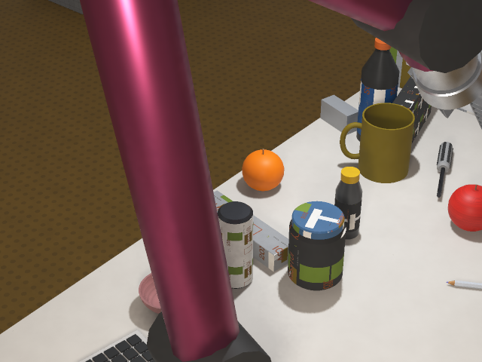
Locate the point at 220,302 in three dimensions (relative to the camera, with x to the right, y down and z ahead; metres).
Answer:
(-0.023, 0.133, 1.007)

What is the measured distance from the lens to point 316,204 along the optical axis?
1397 mm

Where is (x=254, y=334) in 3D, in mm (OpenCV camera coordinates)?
(20, 223, 1334)

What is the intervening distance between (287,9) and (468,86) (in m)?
2.69

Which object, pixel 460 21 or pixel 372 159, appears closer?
pixel 460 21

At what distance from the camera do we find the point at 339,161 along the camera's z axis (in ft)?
5.56

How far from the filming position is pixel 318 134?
5.814ft

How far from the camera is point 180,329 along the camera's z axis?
1.02 m

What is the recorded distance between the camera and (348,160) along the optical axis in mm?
1700

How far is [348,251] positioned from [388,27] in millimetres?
633

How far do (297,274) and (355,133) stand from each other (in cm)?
46.1

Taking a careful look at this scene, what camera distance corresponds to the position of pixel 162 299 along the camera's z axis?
100.5 cm

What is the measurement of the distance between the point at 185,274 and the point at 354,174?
0.56 metres

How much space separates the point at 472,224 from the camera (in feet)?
4.89

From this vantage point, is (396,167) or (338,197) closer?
(338,197)

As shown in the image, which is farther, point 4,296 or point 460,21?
point 4,296

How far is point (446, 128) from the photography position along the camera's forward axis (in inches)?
70.38

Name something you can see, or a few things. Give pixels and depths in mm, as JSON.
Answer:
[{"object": "screwdriver", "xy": [443, 163], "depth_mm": 1649}, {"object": "mug", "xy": [382, 145], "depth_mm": 1594}]
